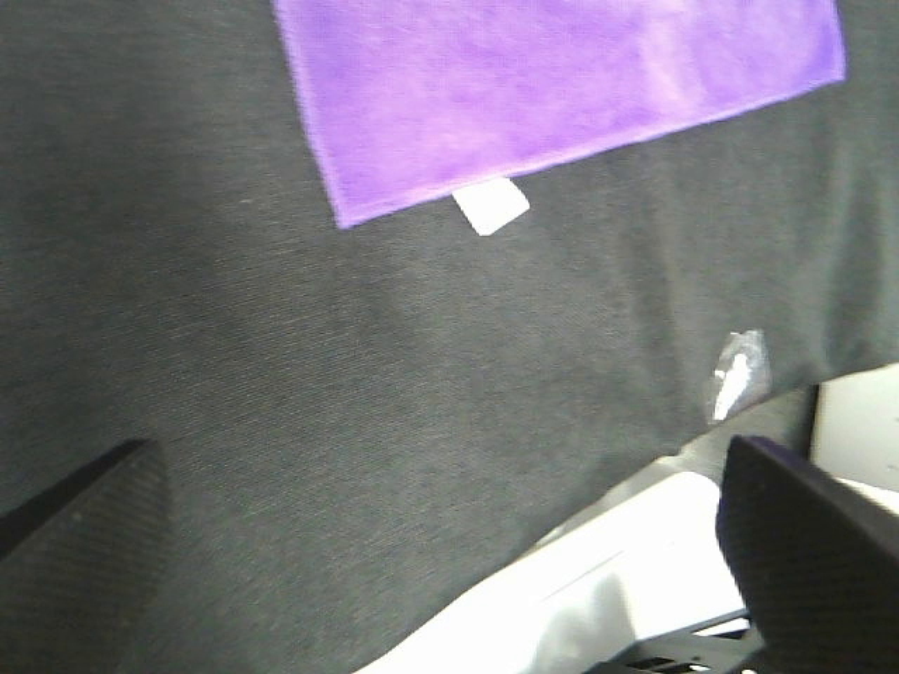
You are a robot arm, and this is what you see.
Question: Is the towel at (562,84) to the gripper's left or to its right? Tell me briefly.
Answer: I'm going with right.

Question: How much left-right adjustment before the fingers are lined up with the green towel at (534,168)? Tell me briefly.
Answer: This image doesn't seem to have a green towel in it.

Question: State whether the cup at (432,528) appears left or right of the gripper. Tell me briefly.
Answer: I don't see the cup anywhere in the frame.

